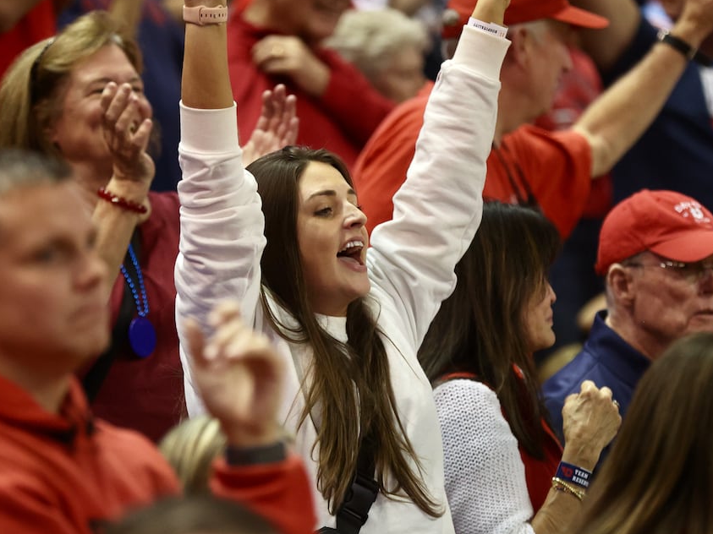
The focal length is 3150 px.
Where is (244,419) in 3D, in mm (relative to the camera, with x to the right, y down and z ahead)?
(-143, 194, 4007)

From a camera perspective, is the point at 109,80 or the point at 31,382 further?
the point at 109,80

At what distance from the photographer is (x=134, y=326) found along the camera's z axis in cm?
695

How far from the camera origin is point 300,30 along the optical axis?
9.99 m

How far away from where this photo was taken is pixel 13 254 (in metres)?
4.00

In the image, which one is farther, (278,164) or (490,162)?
(490,162)

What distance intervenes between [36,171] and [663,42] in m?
5.19

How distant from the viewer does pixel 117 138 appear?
21.6 ft

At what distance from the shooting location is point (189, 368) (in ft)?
18.7

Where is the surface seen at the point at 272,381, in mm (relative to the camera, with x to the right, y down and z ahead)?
(-108, 148, 4062)

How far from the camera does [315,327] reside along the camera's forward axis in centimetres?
598

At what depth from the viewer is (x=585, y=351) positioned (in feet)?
25.4

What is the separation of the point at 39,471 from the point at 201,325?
1.93 m

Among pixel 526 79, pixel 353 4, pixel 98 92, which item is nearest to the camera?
pixel 98 92

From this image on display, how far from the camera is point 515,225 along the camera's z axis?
7123mm

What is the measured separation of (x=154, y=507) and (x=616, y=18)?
7.30m

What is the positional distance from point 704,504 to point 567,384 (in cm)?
259

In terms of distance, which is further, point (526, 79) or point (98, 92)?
point (526, 79)

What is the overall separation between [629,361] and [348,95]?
2.58 m

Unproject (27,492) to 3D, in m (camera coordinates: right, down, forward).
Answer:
(-0.40, 0.27, 3.83)

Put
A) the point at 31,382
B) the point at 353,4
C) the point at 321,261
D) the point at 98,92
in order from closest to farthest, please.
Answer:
the point at 31,382, the point at 321,261, the point at 98,92, the point at 353,4

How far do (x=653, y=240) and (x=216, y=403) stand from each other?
394 centimetres

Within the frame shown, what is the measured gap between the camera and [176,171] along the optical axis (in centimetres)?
1001
